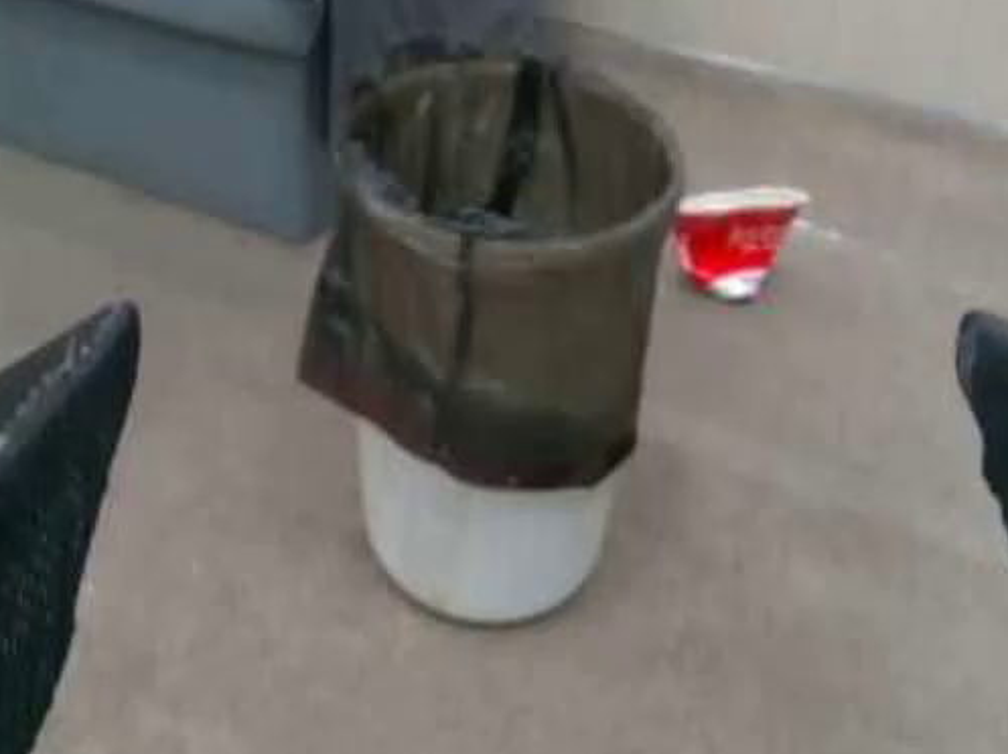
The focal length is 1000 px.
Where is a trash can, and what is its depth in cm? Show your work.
Position in the image: (479, 323)
Endpoints: (313, 308), (641, 364)
Span in pixels = sqrt((641 - 313)**2 + (364 - 308)**2) = 333 px
Real span ~ 21.8 cm
Depth = focal length * real span / span in pixels = 1000 * 21.8 / 333 = 65.5 cm
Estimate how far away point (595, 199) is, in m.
0.763
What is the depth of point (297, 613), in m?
0.707
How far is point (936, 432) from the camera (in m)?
0.913
